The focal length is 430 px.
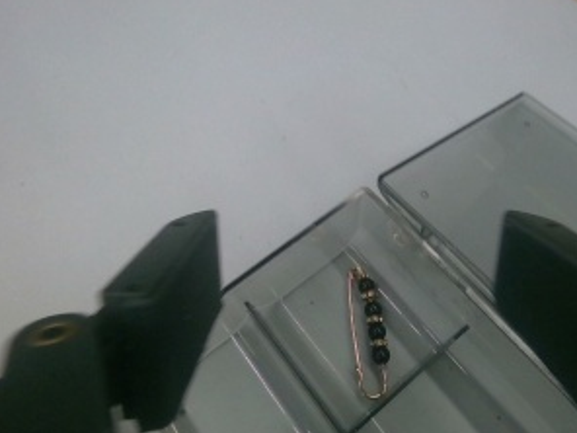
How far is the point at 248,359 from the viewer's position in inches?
6.99

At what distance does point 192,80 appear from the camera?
256 millimetres

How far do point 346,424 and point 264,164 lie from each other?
0.129 metres

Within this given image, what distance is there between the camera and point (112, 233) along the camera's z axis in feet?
0.699

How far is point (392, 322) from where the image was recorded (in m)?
0.180

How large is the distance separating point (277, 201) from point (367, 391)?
0.097 meters

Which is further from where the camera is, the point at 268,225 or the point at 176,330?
the point at 268,225

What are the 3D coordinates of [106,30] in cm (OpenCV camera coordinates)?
(-12.0, -12.3, 28.3)

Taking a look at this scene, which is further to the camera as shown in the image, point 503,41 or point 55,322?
point 503,41

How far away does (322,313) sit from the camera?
0.605 feet

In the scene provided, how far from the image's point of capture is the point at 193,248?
0.079 m

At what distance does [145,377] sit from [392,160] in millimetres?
181

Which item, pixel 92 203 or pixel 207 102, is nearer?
pixel 92 203

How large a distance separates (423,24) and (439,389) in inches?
8.52

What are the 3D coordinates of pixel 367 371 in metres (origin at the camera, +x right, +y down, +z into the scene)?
(0.032, 0.063, 0.172)

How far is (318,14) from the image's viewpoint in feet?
0.904

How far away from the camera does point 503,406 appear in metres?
0.160

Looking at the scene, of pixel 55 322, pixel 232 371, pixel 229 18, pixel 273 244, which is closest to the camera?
pixel 55 322

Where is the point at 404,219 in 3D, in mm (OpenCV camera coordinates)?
(53, 1, 190)

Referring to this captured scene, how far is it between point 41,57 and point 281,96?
0.519 ft

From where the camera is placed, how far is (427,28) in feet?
0.860

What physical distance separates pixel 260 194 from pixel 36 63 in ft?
0.579

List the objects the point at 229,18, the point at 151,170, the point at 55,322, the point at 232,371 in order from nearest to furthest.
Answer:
the point at 55,322, the point at 232,371, the point at 151,170, the point at 229,18
